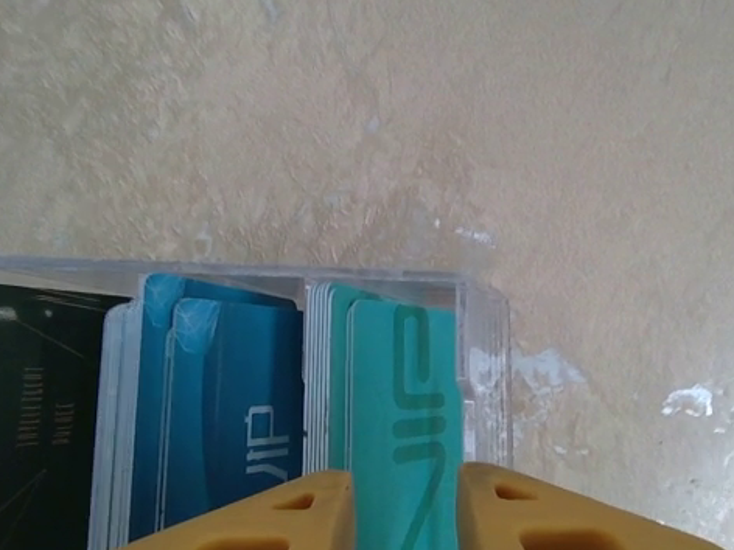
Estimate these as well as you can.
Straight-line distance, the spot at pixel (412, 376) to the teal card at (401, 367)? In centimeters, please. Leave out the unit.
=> 0.5
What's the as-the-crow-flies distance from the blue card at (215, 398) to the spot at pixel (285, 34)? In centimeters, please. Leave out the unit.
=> 12.4
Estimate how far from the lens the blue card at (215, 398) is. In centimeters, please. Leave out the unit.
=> 12.2
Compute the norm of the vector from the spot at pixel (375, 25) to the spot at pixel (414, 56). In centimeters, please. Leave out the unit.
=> 1.6
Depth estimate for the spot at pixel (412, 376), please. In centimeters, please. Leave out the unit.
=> 14.4
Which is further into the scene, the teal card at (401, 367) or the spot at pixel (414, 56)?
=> spot at pixel (414, 56)
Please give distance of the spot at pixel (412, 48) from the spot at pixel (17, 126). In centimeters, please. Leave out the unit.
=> 12.6
